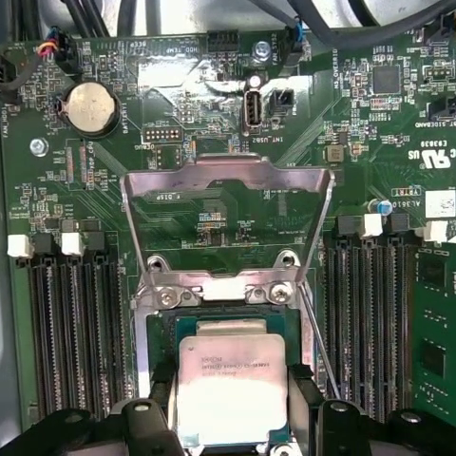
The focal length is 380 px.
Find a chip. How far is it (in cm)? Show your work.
Pixel: (387, 76)
Edge pixels: (372, 79), (399, 79)
Apparent size = 399 - 372 = 27 px
Actual size ≈ 1.1 cm
Distance = focal length · actual size / apparent size = 380 · 1.1 / 27 = 15.5 cm
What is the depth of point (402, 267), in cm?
15.5
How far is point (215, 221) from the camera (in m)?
0.159
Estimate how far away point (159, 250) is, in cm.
16.0
